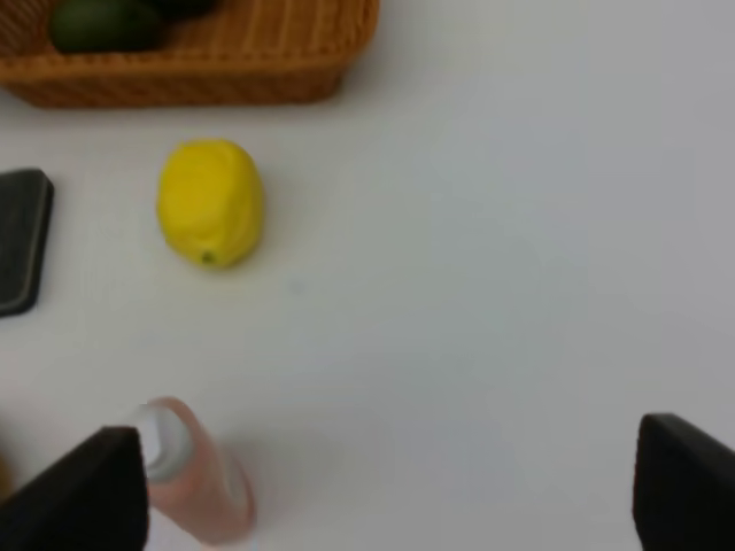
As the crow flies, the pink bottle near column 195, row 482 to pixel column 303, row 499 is 91 mm.
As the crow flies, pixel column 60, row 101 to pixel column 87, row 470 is 445 mm.
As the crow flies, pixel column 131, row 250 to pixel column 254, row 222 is 86 mm.
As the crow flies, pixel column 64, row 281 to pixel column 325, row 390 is 176 mm.
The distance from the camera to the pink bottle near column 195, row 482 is 270 mm.
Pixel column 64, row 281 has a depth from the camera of 420 mm.
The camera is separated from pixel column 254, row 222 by 402 mm.
